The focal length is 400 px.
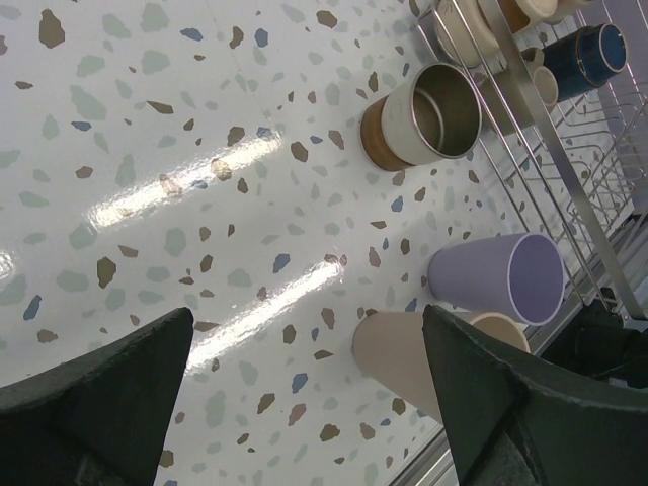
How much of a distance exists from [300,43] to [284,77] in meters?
0.04

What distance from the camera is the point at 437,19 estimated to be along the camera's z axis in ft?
1.18

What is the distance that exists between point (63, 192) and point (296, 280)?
0.18 m

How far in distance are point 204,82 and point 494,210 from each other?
1.111ft

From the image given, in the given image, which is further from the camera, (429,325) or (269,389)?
(269,389)

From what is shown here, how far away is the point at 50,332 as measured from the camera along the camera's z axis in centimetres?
25.2

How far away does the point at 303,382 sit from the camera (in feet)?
1.10

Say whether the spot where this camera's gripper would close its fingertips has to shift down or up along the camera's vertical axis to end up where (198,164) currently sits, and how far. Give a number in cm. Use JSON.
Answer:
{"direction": "up", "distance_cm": 8.7}

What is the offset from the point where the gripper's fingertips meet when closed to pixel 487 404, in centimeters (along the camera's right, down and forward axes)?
(4.4, 1.2, -5.8)

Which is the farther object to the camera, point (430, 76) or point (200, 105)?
point (430, 76)

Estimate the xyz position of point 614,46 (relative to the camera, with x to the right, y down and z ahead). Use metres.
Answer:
(0.286, -0.202, 0.394)

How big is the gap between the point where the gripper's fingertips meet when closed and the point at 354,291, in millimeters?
218

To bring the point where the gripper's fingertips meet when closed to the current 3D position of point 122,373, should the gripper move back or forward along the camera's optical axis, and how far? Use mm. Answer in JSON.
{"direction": "back", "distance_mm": 54}

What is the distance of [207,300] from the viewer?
0.30 meters

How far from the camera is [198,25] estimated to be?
11.93 inches

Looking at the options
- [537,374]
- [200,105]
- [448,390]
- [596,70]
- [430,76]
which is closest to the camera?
[537,374]

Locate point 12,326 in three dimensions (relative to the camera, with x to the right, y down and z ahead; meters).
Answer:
(-0.198, 0.050, 0.243)

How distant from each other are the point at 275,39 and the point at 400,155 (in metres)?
0.14

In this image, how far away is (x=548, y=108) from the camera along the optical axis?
0.39 meters

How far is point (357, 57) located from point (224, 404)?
32.9 centimetres

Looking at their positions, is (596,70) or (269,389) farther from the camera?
(596,70)

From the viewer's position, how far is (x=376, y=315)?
0.36 meters

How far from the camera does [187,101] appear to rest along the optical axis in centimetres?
29.7

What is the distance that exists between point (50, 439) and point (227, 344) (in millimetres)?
242

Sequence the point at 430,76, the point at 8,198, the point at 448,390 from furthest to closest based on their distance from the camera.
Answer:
the point at 430,76 > the point at 8,198 > the point at 448,390

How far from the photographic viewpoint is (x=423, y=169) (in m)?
0.41

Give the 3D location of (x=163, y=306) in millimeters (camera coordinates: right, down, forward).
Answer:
(-121, 44, 285)
